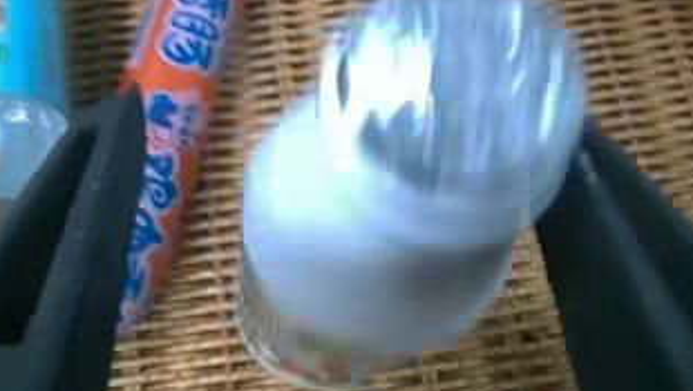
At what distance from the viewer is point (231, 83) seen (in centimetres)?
24.7

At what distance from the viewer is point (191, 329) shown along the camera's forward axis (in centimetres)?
22.0

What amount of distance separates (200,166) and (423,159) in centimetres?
15.7

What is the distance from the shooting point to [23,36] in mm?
187

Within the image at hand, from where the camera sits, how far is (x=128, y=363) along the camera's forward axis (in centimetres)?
21.4

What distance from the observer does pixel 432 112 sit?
3.51 inches

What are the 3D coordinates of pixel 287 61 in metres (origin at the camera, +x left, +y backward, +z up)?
(0.021, -0.251, 0.047)

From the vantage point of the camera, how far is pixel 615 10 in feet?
0.91

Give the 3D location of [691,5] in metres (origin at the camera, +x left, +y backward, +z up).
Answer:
(-0.129, -0.283, 0.072)

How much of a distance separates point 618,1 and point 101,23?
190mm

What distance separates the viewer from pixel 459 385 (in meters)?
0.23

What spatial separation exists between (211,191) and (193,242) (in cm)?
1.8

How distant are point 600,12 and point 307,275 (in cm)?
20.6

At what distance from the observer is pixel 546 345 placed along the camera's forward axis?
233 millimetres

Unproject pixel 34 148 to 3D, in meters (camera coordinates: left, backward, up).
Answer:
(0.082, -0.183, 0.012)

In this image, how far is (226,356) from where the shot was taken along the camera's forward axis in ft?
0.72

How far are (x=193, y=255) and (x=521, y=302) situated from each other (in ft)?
0.34
